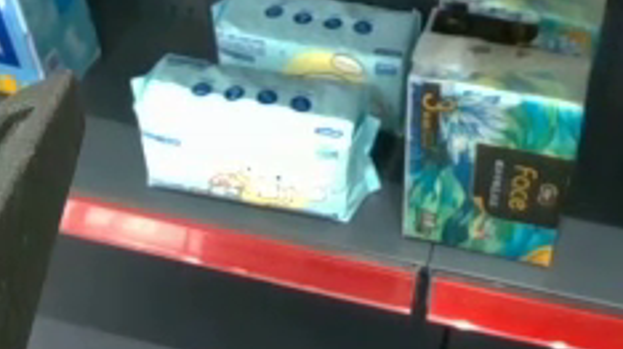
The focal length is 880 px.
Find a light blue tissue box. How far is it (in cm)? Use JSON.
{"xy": [259, 137], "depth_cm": 72.8}
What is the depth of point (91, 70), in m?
0.917
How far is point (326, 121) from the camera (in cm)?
71.9
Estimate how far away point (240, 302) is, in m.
1.123
